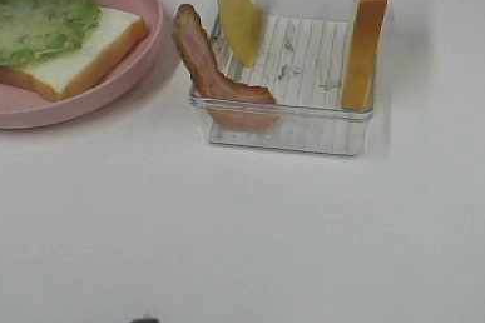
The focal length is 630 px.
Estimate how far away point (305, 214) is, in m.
0.433
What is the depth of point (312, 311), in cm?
38.5
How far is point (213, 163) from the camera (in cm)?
45.9
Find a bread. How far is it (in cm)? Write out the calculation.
Location: (62, 76)
Opposite edges: (14, 85), (145, 25)
Span in the image = sqrt((145 - 14)^2 + (85 - 25)^2) = 144 px
Actual span: about 11.4 cm
Depth = focal length * actual span / span in the image = 630 * 11.4 / 144 = 49.9 cm
